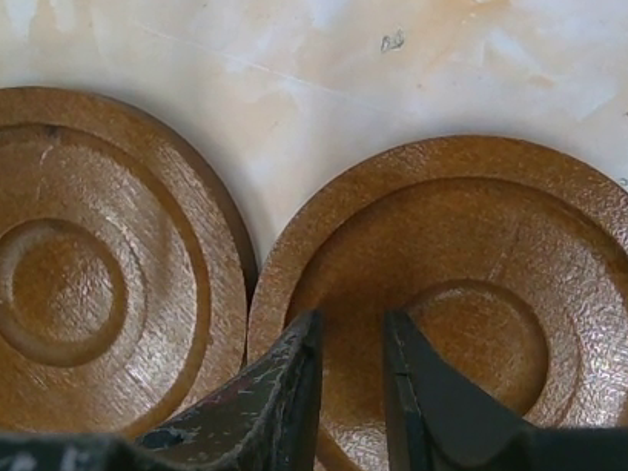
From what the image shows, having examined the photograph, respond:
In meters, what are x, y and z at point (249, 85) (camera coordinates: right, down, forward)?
(-0.016, -0.038, 0.154)

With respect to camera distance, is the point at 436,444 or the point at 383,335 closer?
the point at 436,444

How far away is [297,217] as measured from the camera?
14.8 centimetres

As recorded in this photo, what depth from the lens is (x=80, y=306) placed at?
0.166m

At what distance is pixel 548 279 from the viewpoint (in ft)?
0.459

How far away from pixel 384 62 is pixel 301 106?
2.3cm

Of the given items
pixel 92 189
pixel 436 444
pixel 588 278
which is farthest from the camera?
pixel 92 189

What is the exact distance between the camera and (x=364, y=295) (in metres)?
0.150

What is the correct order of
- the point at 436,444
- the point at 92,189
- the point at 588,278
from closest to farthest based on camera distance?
the point at 436,444 → the point at 588,278 → the point at 92,189

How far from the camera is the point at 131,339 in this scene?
162mm

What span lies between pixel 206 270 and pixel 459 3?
0.295 feet

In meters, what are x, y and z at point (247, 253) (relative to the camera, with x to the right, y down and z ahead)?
(-0.017, 0.005, 0.156)

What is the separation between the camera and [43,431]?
17.1 cm

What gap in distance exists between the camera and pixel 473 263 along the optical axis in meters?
0.144

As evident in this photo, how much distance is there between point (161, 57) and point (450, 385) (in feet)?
0.367

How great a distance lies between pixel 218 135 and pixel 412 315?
0.221 feet

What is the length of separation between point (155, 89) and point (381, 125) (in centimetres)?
5.9

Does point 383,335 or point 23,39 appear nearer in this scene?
point 383,335

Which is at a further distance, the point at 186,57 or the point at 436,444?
the point at 186,57

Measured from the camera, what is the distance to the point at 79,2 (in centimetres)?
16.0

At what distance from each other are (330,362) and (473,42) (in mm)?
87

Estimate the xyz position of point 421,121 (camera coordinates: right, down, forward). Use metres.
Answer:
(0.027, -0.028, 0.147)

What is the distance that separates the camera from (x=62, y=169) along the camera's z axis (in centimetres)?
15.8
